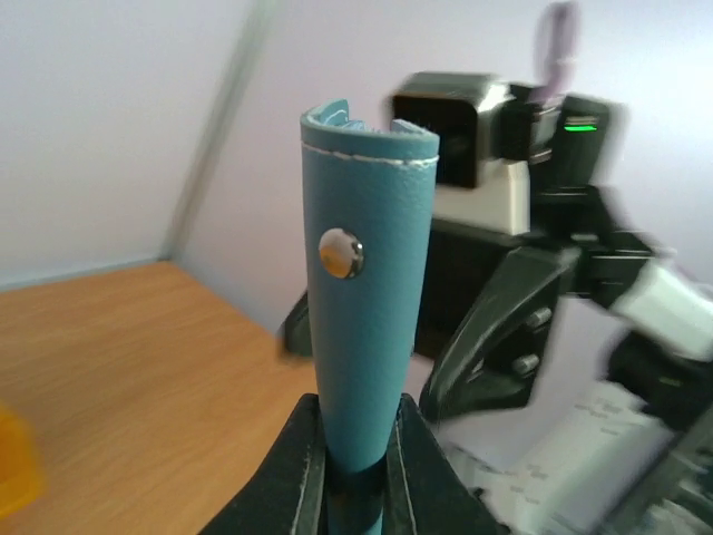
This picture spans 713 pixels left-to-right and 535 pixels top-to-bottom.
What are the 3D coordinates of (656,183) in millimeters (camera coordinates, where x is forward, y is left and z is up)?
(651, -458, 122)

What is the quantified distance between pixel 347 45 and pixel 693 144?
575 millimetres

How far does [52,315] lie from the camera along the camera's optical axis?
25.78 inches

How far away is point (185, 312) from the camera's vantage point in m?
0.820

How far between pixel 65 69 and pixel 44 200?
20.2 centimetres

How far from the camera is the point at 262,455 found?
1.982 ft

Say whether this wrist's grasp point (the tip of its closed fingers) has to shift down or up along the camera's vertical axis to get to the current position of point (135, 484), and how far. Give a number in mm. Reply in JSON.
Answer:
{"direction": "down", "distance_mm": 213}

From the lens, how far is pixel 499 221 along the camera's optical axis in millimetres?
193

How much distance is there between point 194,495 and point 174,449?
6.8cm

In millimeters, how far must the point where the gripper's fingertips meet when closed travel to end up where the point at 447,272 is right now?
117

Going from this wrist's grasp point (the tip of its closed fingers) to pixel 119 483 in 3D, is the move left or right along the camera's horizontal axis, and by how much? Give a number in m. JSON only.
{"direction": "left", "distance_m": 0.259}

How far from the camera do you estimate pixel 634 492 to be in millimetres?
709

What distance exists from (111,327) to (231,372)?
0.663 ft

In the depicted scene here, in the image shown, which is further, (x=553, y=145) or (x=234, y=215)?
(x=234, y=215)

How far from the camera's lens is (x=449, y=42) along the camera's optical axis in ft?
2.391

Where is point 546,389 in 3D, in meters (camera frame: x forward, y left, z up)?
(0.762, -0.340, -0.220)

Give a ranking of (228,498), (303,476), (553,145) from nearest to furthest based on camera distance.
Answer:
(303,476)
(553,145)
(228,498)

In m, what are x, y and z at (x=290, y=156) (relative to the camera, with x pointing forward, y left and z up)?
(0.857, 0.123, 0.212)

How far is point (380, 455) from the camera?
70 mm

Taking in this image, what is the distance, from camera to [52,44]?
1.844 ft

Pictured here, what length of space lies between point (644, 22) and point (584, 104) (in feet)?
1.847

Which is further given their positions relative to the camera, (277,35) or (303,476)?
(277,35)

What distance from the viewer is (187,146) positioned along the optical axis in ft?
2.873

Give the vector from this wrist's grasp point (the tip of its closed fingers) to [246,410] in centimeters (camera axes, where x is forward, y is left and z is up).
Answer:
(57.0, 16.3, -19.0)

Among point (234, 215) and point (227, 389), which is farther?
point (234, 215)

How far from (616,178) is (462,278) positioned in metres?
0.608

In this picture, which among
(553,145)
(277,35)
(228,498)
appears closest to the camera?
(553,145)
